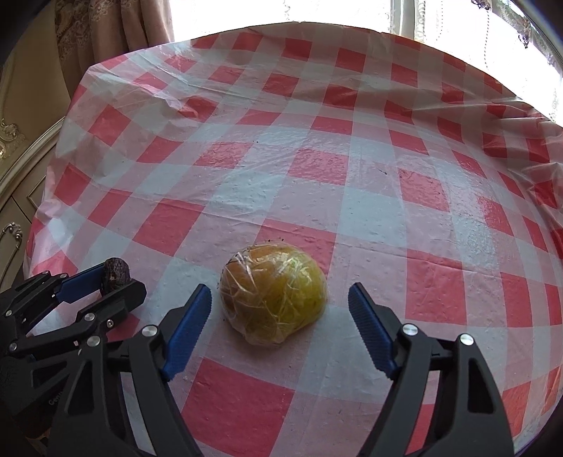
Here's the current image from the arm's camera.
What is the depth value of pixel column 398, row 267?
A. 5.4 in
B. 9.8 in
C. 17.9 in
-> A. 5.4 in
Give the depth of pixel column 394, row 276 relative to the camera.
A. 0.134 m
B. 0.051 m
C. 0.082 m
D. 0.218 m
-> A. 0.134 m
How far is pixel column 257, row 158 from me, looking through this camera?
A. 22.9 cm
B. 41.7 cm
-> A. 22.9 cm
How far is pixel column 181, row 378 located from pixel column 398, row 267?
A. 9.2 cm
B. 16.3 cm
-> B. 16.3 cm
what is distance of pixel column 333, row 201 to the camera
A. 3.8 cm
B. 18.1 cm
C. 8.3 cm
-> B. 18.1 cm
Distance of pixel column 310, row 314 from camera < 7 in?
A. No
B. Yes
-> B. Yes
